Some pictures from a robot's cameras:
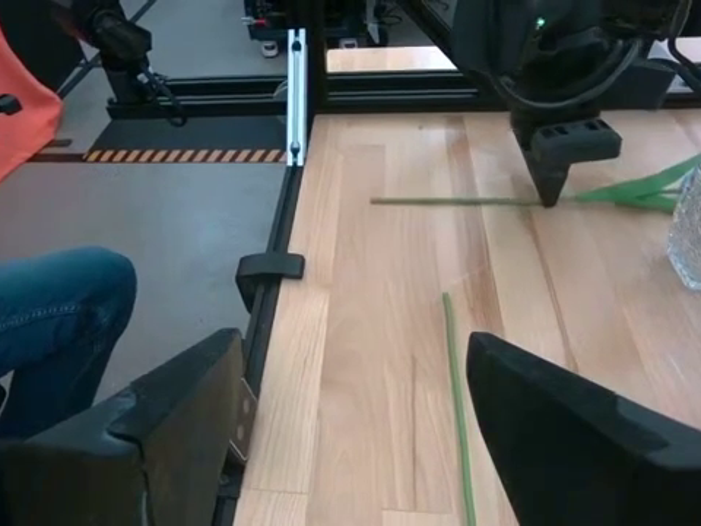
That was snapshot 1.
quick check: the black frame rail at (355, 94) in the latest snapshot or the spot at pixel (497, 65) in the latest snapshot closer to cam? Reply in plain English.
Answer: It's the spot at pixel (497, 65) in the latest snapshot.
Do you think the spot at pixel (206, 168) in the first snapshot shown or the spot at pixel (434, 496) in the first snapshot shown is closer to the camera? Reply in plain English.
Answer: The spot at pixel (434, 496) in the first snapshot shown, I think.
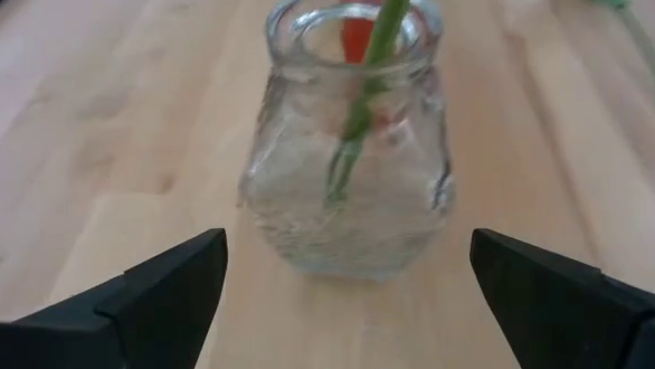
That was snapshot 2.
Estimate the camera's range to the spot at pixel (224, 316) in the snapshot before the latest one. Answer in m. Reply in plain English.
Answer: Roughly 1.365 meters.
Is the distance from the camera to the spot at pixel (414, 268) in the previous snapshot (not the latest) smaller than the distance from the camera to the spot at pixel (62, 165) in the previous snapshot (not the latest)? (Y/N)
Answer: Y.
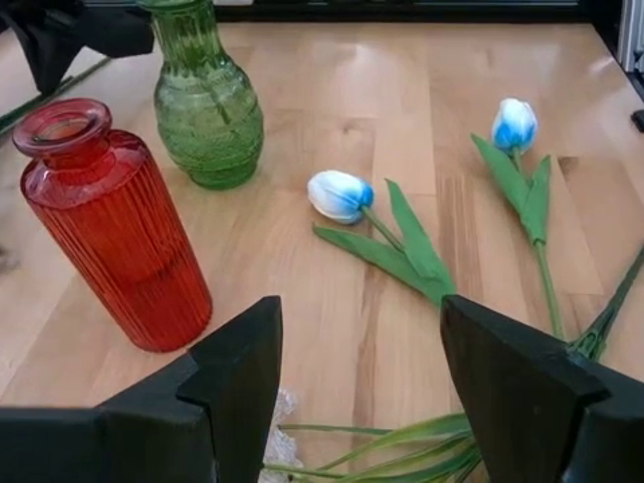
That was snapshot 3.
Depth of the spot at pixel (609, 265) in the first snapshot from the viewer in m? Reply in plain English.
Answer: Maybe 0.420 meters.
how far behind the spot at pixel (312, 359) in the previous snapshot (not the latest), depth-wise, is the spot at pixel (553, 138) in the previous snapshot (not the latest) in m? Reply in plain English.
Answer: By about 0.071 meters.
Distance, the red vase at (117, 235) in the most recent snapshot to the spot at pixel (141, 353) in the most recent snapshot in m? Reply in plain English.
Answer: Approximately 0.094 meters.
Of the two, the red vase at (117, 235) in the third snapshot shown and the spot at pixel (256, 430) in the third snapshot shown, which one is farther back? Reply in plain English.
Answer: The red vase at (117, 235) in the third snapshot shown is the more distant one.
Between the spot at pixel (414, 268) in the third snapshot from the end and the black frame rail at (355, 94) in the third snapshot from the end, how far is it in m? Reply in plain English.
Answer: Around 0.282 meters.
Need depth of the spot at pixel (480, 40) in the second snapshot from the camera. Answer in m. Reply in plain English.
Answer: 0.305 meters or so.
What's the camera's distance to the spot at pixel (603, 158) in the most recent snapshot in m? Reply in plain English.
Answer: Roughly 0.339 meters from the viewpoint.
